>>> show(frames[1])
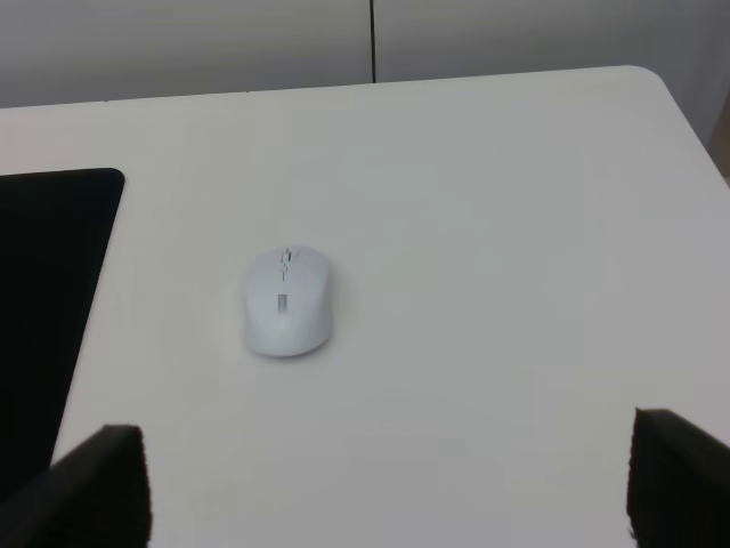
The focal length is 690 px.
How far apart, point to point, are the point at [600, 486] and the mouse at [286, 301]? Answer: approx. 0.223 m
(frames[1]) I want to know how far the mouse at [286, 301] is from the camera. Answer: approx. 0.465 m
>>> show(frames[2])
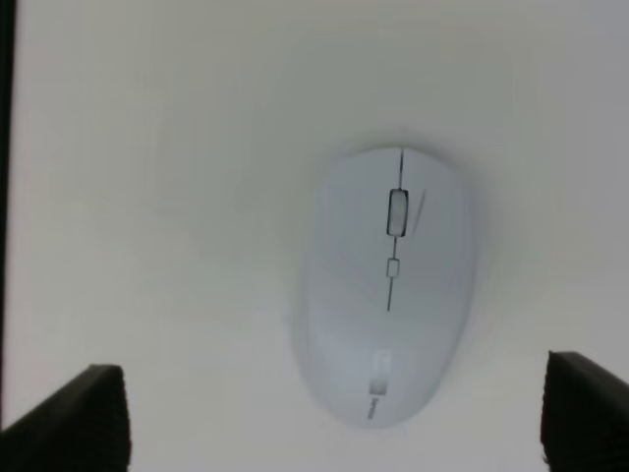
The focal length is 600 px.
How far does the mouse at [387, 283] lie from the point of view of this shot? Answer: approx. 0.218 m
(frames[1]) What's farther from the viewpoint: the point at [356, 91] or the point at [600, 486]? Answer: the point at [356, 91]
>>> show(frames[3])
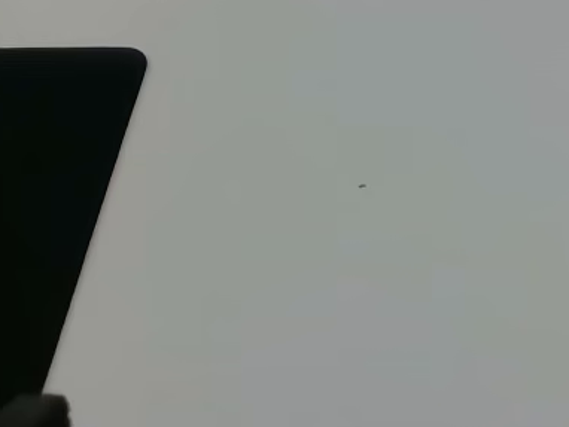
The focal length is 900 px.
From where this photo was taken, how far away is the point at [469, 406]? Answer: approx. 0.419 m
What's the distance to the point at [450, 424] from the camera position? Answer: approx. 0.414 m
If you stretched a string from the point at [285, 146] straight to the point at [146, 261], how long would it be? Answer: approx. 0.111 m
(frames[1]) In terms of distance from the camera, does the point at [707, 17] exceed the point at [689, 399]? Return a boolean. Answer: true
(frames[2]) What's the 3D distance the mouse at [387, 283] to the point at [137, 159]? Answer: approx. 0.105 m
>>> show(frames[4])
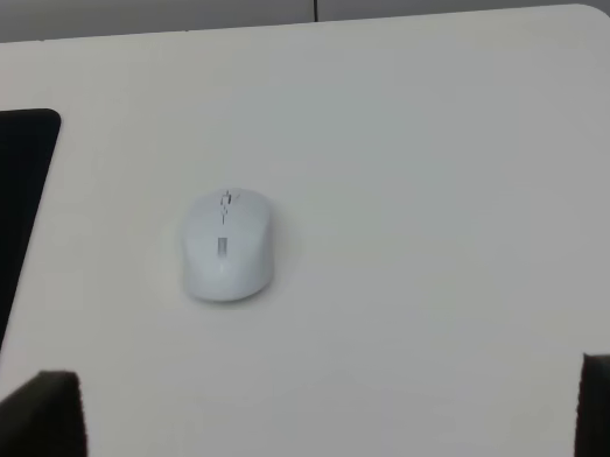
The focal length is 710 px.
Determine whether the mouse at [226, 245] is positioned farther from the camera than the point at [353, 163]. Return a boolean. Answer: false
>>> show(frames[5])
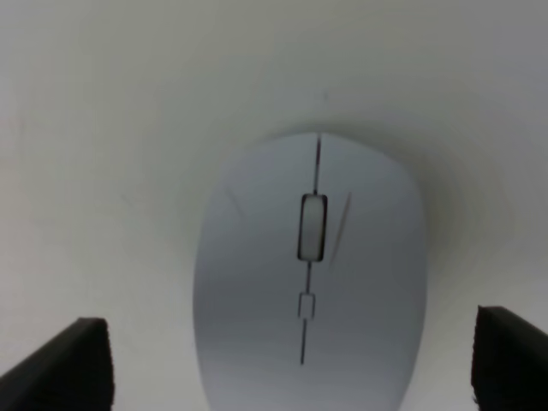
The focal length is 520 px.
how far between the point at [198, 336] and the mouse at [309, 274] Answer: approx. 0.034 m
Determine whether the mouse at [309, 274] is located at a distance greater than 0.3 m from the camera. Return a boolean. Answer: false
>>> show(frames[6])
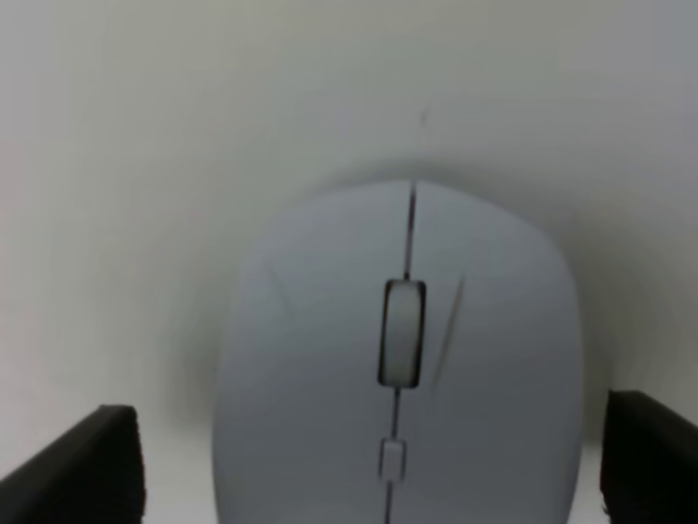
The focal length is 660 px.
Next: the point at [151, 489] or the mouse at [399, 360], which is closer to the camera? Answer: the mouse at [399, 360]
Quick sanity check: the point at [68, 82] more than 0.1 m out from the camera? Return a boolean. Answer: true
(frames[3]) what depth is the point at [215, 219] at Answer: approx. 0.509 m
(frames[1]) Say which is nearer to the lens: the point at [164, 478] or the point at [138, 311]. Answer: the point at [164, 478]
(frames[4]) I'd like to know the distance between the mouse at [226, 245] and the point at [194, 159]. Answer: approx. 0.115 m
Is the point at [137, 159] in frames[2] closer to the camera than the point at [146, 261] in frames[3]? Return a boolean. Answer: true
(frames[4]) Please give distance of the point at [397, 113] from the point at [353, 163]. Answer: approx. 0.070 m
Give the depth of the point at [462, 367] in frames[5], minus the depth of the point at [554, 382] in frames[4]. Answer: -0.256 m
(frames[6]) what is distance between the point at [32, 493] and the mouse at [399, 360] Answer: approx. 0.057 m
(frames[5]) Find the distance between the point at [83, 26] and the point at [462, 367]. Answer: approx. 0.151 m
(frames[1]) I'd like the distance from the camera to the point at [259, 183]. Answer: approx. 0.579 m
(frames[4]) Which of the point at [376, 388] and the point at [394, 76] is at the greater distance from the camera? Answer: the point at [394, 76]
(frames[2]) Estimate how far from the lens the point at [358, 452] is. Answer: approx. 0.245 m
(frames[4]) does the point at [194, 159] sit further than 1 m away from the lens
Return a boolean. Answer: false
